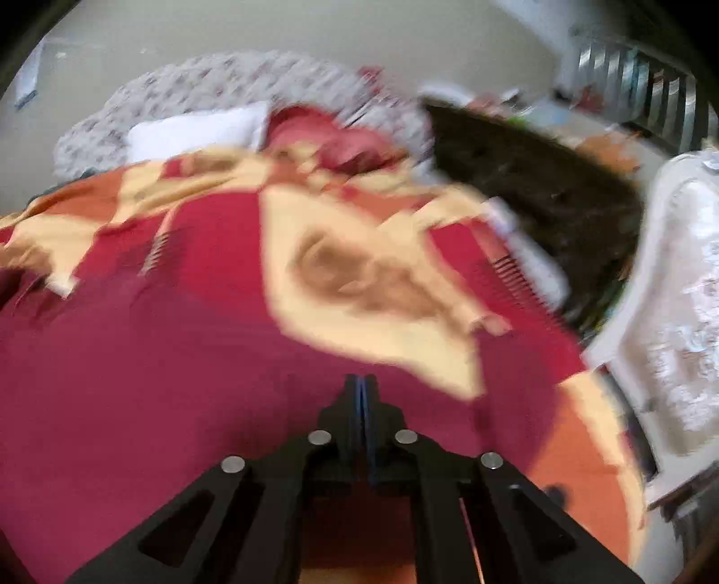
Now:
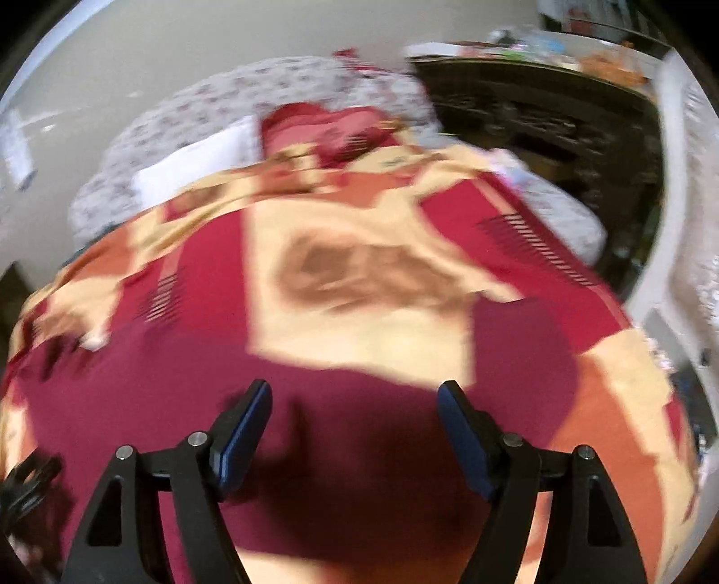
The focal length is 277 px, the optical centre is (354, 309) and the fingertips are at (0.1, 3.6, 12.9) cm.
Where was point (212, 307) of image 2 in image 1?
[221, 278]
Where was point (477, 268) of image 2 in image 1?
[475, 299]
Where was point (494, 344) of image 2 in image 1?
[495, 364]
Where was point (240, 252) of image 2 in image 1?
[257, 231]
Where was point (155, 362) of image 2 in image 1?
[154, 323]
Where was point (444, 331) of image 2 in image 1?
[453, 347]
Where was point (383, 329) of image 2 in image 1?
[402, 337]
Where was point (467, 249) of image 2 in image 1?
[466, 281]
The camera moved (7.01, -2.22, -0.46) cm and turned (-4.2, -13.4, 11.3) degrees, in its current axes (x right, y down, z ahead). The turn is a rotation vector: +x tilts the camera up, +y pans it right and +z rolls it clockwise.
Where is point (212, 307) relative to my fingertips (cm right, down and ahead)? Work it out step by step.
In image 1: (221, 278)
Lens distortion: small
With the camera's turn undone = (221, 278) rotated by (4.2, 13.4, -11.3) degrees = (288, 279)
Parallax in x = 288 - 212 = 76 px
Pixels from centre = 288 - 354 = -66 px
Depth = (focal length * move right - pixels from centre * move ahead) / parallax = (277 * 7.01 - (-66) * (-0.46)) / 76 = (1941.77 - 30.36) / 76 = 1911.41 / 76 = 25.2 cm
Right of the camera ≈ -14.3 cm
Down from the camera ≈ -0.3 cm
Offset = (right, down, depth) - fingertips = (-14.3, -0.3, 25.2) - (0.1, 3.6, 12.9) = (-14.4, -3.9, 12.3) cm
Would the fingertips close on that exact spot? no
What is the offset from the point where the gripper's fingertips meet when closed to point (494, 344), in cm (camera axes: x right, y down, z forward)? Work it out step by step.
In image 1: (495, 364)
Lens distortion: large, but it mostly cancels out here
With the camera's turn undone = (495, 364) rotated by (4.2, 13.4, -11.3) degrees = (595, 311)
Parallax in x = 595 - 494 = 101 px
Pixels from centre = 595 - 354 = 241 px
Depth = (focal length * move right - pixels from centre * move ahead) / parallax = (277 * 7.01 - 241 * (-0.46)) / 101 = (1941.77 - (-110.86)) / 101 = 2052.63 / 101 = 20.3 cm
Right of the camera ≈ 11.4 cm
Down from the camera ≈ 2.8 cm
Offset = (right, down, depth) - fingertips = (11.4, 2.8, 20.3) - (0.1, 3.6, 12.9) = (11.3, -0.8, 7.4) cm
Would the fingertips close on that exact spot? no
